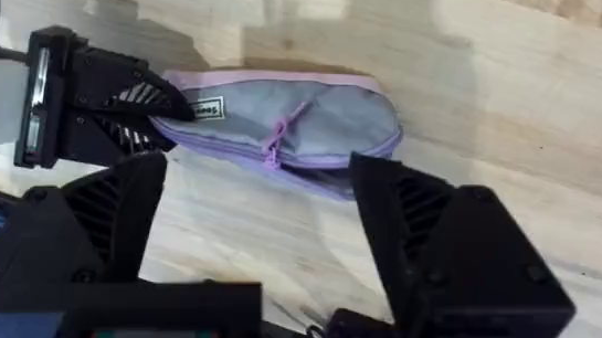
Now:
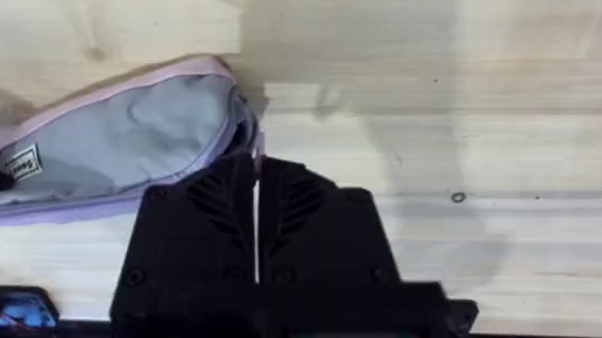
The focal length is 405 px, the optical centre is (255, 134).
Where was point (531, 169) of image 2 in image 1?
[588, 246]
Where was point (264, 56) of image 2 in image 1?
[418, 88]
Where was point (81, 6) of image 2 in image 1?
[299, 6]
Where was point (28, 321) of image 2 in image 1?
hidden
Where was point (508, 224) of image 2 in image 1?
hidden
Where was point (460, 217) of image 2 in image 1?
hidden
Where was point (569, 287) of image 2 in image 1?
out of view
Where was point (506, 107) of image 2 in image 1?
[587, 186]
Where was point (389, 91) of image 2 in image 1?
[501, 145]
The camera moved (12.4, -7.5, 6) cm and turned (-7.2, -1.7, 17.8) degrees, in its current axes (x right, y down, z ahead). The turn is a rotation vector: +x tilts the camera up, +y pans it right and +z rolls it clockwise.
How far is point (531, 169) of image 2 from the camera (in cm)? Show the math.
In image 1: (588, 246)
Lens distortion: small
Corrected for the turn = (588, 246) rotated by (7.2, 1.7, -17.8) degrees = (616, 86)
Parallax in x = 616 - 531 = 85 px
Pixels from centre = 616 - 255 = 361 px
Depth = (focal length * move right - pixels from centre * move ahead) / parallax = (405 * 12.4 - 361 * 6) / 85 = (5022 - 2166) / 85 = 2856 / 85 = 33.6 cm
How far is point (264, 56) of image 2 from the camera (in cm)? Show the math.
In image 1: (418, 88)
Lens distortion: small
Corrected for the turn = (418, 88) rotated by (7.2, 1.7, -17.8) degrees = (406, -17)
Parallax in x = 406 - 264 = 142 px
Pixels from centre = 406 - 255 = 151 px
Depth = (focal length * move right - pixels from centre * move ahead) / parallax = (405 * 12.4 - 151 * 6) / 142 = (5022 - 906) / 142 = 4116 / 142 = 29.0 cm
